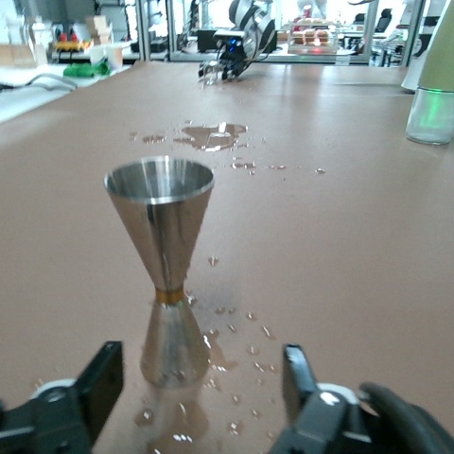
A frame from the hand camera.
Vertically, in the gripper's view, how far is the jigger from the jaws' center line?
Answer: up by 0.043 metres
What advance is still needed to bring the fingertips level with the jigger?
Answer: roughly 0.012 metres
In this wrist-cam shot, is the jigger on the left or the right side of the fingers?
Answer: left
